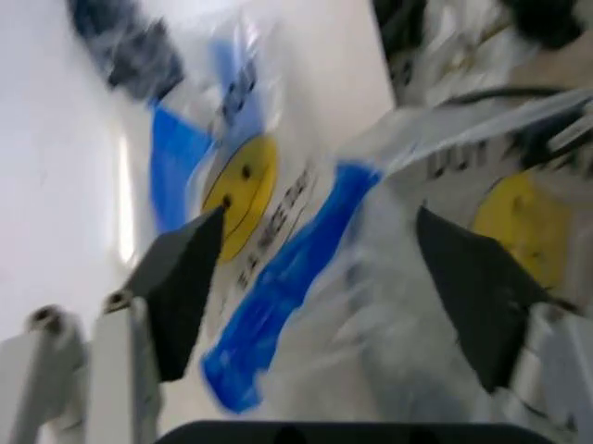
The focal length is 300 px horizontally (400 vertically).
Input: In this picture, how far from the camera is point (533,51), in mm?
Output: about 756 millimetres
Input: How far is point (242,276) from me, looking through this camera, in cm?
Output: about 43.1 centimetres
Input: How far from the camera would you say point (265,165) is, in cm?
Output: about 42.3 centimetres
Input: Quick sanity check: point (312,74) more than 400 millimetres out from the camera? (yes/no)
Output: yes
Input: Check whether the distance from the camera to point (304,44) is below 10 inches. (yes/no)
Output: no
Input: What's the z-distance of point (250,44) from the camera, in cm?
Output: about 39.5 centimetres
